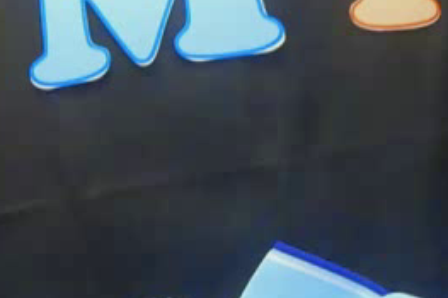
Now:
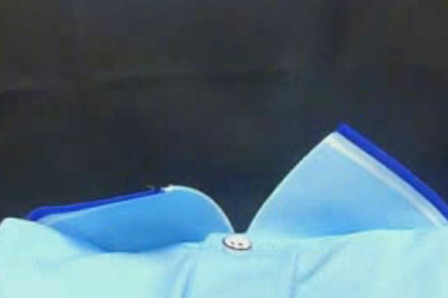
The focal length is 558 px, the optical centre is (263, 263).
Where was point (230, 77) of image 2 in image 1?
[215, 176]
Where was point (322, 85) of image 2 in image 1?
[301, 174]
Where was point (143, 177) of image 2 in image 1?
[141, 291]
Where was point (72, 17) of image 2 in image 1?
[59, 136]
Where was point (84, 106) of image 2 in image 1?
[83, 218]
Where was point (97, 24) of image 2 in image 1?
[84, 139]
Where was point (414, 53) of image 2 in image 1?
[382, 129]
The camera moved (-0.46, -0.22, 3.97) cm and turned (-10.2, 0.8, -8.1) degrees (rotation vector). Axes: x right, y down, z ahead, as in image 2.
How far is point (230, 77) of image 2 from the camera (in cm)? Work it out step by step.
Match in image 1: (215, 176)
Lens distortion: too large to triangulate
Depth by eye ≈ 70.8 cm
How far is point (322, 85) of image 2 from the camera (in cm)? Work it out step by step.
Match in image 1: (301, 174)
Lens distortion: too large to triangulate
Depth by eye ≈ 74.1 cm
